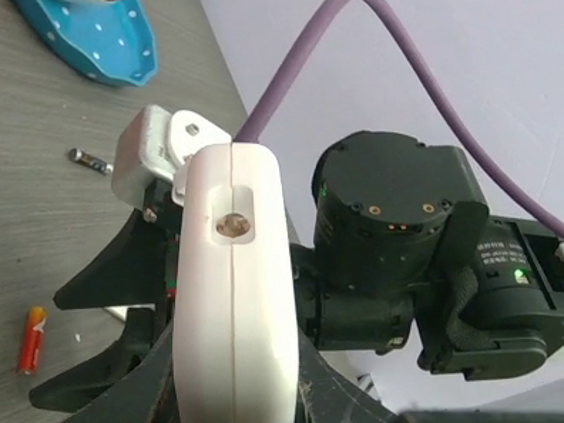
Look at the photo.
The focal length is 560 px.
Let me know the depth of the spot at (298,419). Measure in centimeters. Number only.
8.4
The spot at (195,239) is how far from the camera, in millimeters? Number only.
91
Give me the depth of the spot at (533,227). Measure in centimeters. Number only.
32.5
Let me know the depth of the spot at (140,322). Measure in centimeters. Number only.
23.9
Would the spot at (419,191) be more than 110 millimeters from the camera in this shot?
yes
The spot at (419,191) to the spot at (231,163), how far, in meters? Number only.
0.145
